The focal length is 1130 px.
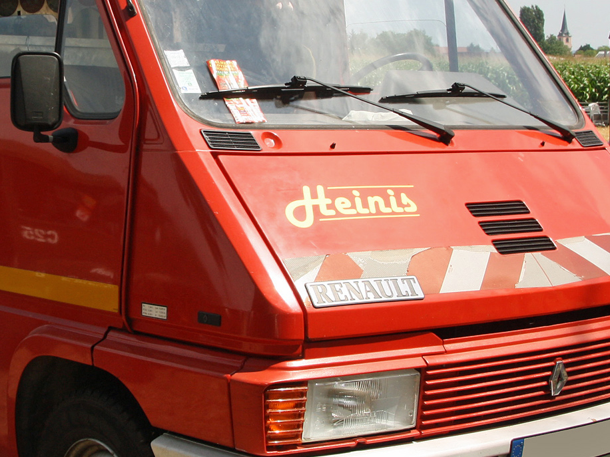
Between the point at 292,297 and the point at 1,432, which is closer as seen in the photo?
the point at 292,297

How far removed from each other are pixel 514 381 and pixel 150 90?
54.4 inches

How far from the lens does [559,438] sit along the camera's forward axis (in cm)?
343

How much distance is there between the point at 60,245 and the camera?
361 centimetres

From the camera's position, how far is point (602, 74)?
127 feet

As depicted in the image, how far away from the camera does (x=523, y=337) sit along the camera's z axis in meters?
3.43

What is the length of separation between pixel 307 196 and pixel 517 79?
1519 millimetres

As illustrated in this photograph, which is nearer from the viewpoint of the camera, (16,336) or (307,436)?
(307,436)

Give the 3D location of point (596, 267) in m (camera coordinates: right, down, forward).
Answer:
(0.93, 0.12, 3.70)

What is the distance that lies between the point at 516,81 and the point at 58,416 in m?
2.17

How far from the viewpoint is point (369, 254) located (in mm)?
3258

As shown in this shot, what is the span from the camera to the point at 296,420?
2.99m

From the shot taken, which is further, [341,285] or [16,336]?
[16,336]

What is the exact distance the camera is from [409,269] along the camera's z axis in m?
3.28

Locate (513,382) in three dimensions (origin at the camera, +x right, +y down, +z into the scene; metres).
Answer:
(0.61, 0.45, 3.39)

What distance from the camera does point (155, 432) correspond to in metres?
3.36

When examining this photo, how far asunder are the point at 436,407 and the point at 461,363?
145mm

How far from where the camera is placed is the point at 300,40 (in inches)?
152

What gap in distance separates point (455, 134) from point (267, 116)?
2.39 feet

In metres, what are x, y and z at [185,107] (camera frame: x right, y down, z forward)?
(-0.36, -0.36, 3.36)

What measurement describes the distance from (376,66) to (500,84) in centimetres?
59
